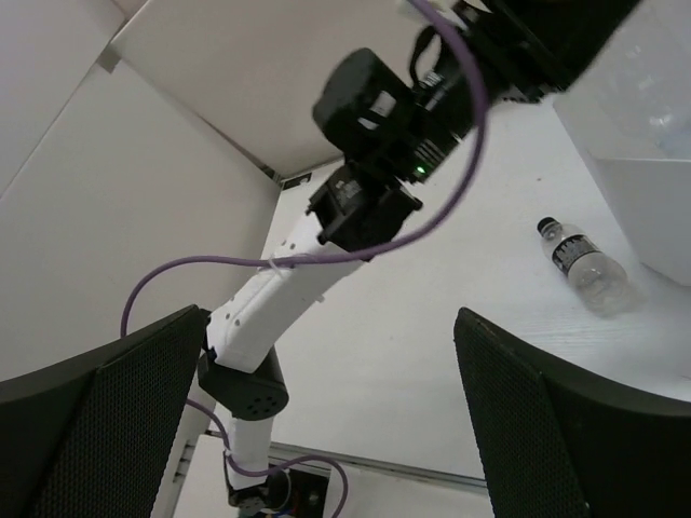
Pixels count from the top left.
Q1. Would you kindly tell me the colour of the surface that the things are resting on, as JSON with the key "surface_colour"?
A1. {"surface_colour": "white"}

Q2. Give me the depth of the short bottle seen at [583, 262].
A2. 0.552 metres

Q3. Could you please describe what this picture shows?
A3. The picture shows a black and white robot arm with a purple cable, near a clear plastic bottle lying on a white surface, with dark gripper fingers in the foreground.

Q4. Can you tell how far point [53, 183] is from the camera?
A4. 0.804 metres

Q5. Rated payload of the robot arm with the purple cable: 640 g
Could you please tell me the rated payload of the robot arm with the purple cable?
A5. The rated payload of the robot arm is 640 g.

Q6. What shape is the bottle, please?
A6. The bottle is roughly cylindrical, narrowing towards its cap.

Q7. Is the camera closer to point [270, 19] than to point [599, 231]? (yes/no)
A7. no

